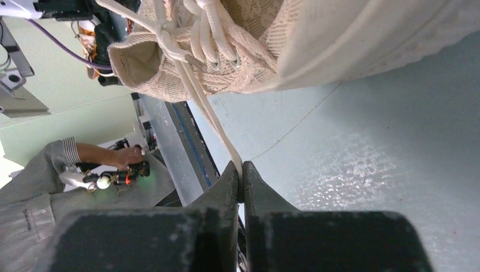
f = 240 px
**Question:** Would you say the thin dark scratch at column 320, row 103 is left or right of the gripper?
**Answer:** Pretty sure it's right.

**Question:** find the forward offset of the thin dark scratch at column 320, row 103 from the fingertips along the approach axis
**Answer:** About 1.7 cm along the axis.

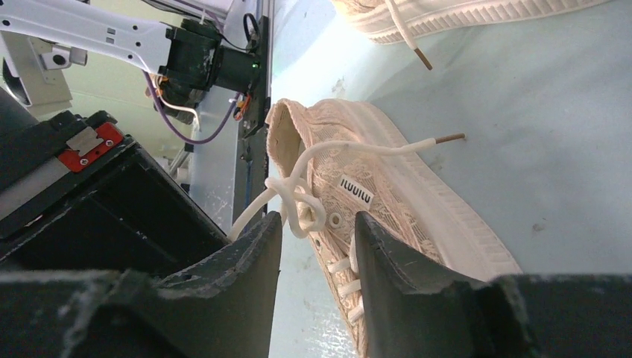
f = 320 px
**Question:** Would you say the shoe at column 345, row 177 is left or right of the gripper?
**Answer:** Pretty sure it's right.

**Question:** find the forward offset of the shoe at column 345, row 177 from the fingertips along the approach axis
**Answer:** About 3.7 cm along the axis.

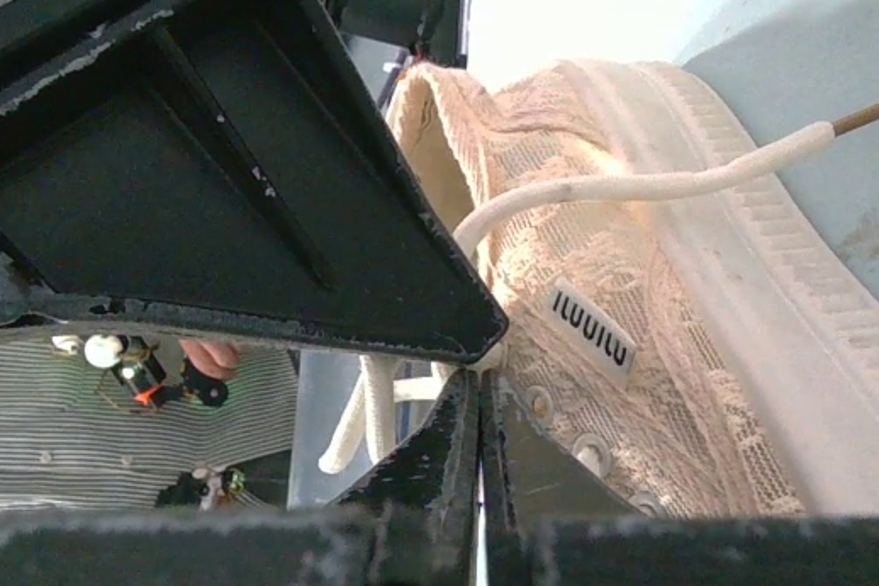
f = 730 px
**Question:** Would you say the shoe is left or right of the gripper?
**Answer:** Pretty sure it's right.

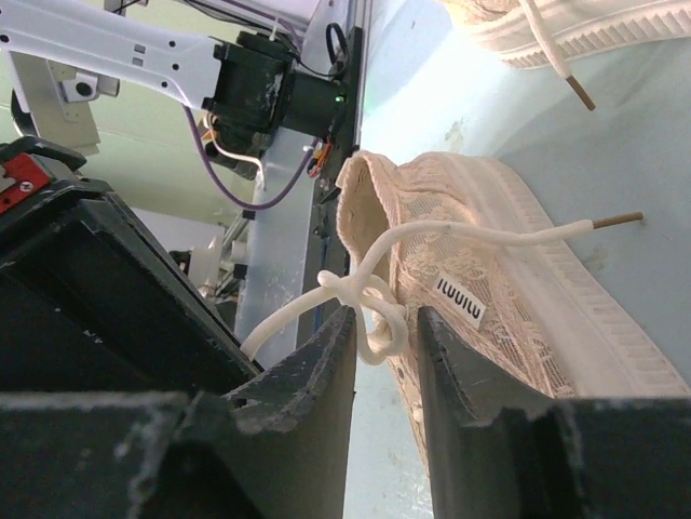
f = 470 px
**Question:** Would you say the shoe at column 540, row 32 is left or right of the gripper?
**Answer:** Pretty sure it's right.

